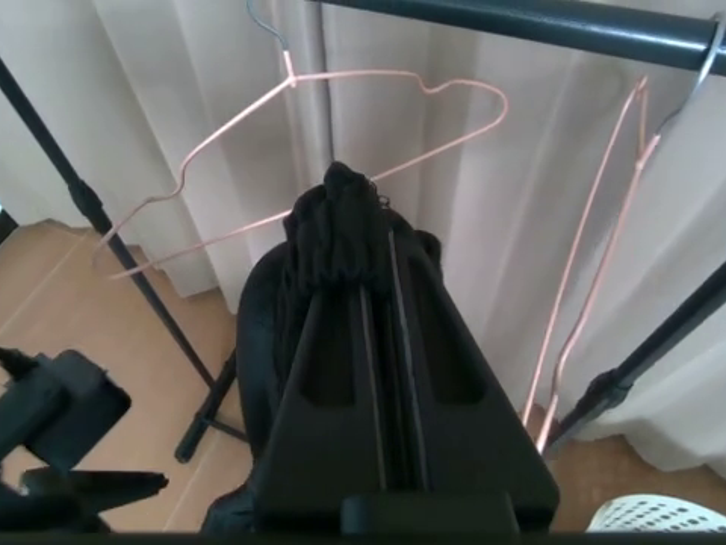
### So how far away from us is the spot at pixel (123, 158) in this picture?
Around 109.6 cm.

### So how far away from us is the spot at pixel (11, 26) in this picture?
Around 87.5 cm.

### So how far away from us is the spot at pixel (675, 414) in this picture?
Around 109.3 cm.

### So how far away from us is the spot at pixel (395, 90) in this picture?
Around 66.0 cm.

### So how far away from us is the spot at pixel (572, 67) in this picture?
Around 56.4 cm.

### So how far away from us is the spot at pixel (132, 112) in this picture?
Around 97.8 cm.

